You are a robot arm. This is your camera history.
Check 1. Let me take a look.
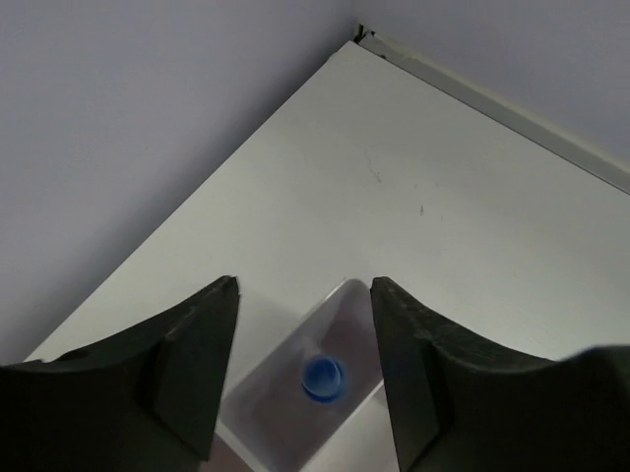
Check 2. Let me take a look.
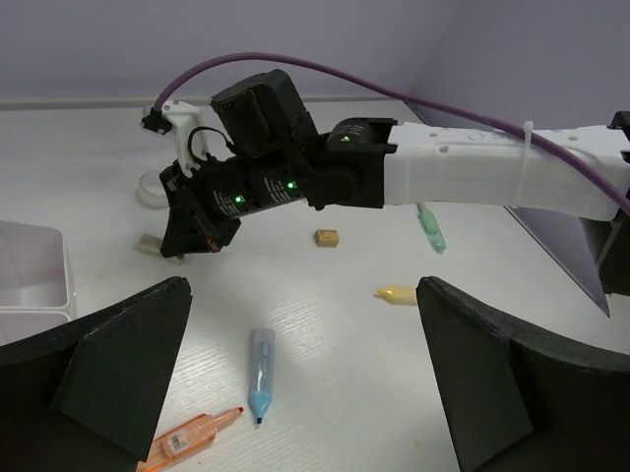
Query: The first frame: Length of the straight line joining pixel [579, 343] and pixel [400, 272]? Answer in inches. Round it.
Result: 6 in
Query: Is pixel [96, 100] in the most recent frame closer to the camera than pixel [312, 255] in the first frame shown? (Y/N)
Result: N
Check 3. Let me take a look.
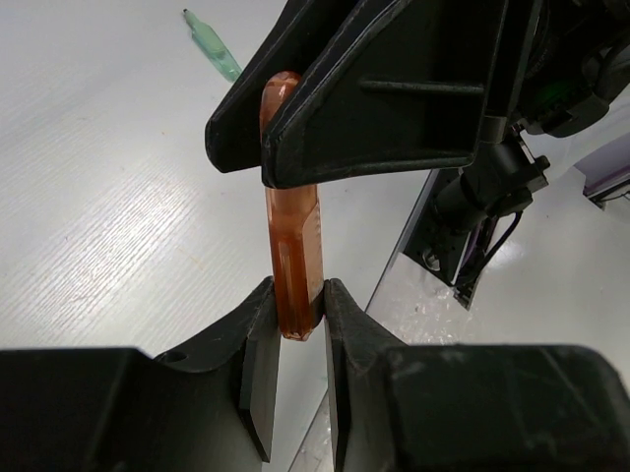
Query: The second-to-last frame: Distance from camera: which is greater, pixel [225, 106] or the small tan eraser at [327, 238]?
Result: the small tan eraser at [327, 238]
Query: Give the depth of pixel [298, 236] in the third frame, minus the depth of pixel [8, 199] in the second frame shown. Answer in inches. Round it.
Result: -13 in
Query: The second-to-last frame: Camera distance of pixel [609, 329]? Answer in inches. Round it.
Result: 26 in
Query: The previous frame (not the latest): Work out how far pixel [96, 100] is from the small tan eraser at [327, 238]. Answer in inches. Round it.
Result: 17 in
